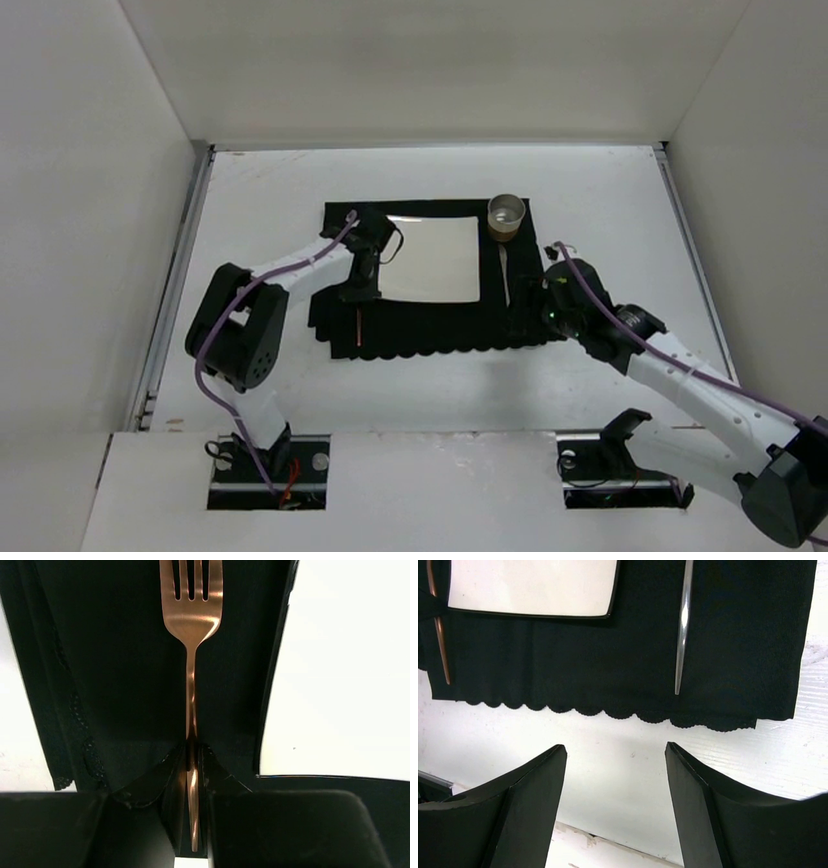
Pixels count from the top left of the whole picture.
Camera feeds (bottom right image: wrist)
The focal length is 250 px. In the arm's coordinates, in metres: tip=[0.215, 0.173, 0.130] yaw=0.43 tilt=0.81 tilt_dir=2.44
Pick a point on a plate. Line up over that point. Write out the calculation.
Plate: pixel (533, 585)
Where the gripper would land: (663, 720)
Gap right in the image ≈ -0.132 m
Gap up in the image ≈ 0.134 m
Image right, in the arm's axes = (cos(yaw), sin(yaw)) = (cos(0.43), sin(0.43)) = (0.909, 0.417)
Image up, in the arm's axes = (-sin(yaw), cos(yaw)) = (-0.417, 0.909)
Move = gap right · image right + gap up · image up = -0.132 · (0.909, 0.417) + 0.134 · (-0.417, 0.909) = (-0.176, 0.067) m
Goal = tip + move = (0.215, 0.173) + (-0.176, 0.067) = (0.039, 0.240) m
Length of the move = √((-0.176)² + 0.067²) = 0.188 m
Lined up already (within 0.02 m)? 0.188 ≥ 0.02, so no
